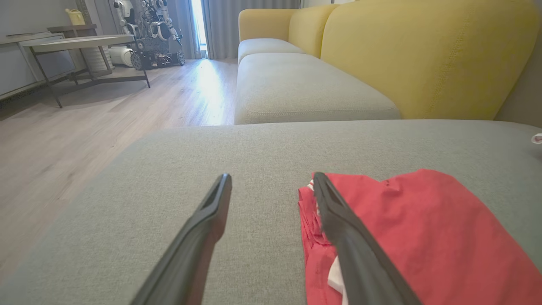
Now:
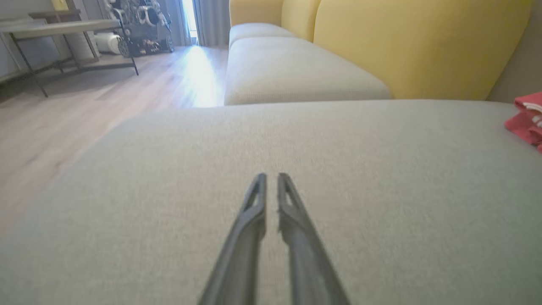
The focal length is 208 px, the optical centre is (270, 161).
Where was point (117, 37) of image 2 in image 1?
[130, 50]
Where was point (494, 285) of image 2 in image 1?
out of view
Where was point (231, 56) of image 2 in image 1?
[241, 72]
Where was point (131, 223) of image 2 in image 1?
[152, 247]
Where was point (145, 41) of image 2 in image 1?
[157, 55]
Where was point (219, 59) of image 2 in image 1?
[228, 72]
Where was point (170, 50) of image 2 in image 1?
[180, 63]
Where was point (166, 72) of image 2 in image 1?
[176, 85]
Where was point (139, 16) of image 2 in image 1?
[152, 31]
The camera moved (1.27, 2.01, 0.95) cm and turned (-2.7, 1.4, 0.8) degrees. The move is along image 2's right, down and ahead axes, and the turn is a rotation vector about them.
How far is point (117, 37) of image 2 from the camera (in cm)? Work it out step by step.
Match in image 1: (130, 50)
Lens distortion: too large to triangulate
Estimated depth ≈ 253.8 cm
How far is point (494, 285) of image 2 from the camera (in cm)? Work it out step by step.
Match in image 1: out of view, so can't triangulate
Estimated depth ≈ 16.8 cm
